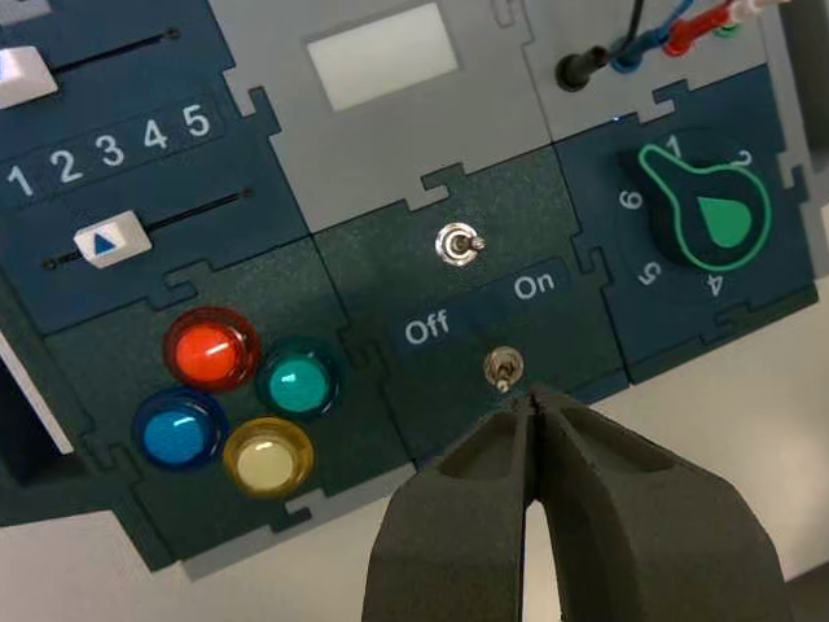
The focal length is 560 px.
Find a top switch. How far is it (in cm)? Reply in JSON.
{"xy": [460, 242], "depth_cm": 22.0}
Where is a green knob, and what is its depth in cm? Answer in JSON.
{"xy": [710, 213], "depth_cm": 21.7}
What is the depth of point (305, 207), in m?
0.206
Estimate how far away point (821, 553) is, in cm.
40.0
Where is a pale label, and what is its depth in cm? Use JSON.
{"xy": [382, 55], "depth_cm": 20.3}
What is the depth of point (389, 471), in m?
0.232
